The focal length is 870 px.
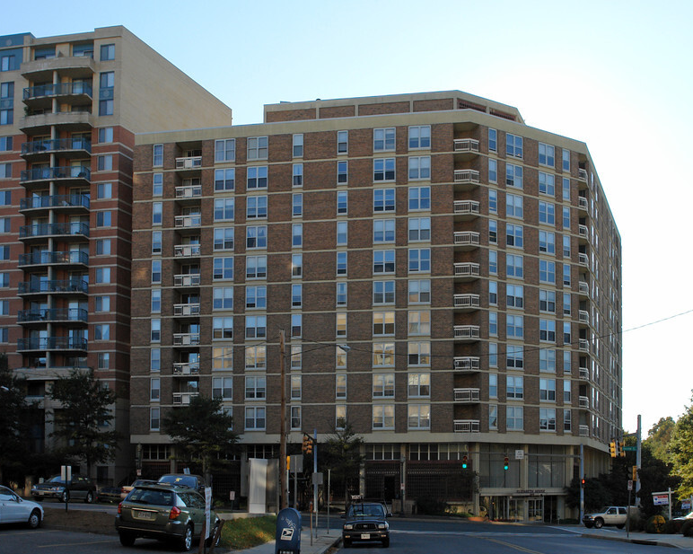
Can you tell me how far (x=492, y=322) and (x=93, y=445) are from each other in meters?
34.1

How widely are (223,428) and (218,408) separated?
2005 mm

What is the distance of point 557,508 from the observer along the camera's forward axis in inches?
2965

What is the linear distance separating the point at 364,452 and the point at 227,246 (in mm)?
21540

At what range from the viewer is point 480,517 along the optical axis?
222ft

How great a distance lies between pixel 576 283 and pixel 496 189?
12.2m

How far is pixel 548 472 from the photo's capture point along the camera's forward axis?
243ft

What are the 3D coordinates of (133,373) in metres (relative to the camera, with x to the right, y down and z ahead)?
(-18.92, 8.54, 78.09)

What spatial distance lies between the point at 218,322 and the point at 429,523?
91.3 feet

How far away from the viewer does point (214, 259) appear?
77033 millimetres

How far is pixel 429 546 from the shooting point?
32.1 meters

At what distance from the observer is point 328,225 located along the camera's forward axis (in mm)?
74579

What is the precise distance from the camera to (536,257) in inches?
2951

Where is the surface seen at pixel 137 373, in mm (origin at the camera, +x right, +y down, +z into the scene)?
(-18464, 8595, 77817)

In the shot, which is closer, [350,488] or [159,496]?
[159,496]

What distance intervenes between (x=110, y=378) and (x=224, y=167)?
21.4m

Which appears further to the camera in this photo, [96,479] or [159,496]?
[96,479]

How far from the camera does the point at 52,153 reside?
81213 mm

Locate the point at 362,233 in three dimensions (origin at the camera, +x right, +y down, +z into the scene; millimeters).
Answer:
(1351, -3662, 73943)

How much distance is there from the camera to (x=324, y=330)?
7315cm

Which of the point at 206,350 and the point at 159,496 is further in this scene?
the point at 206,350
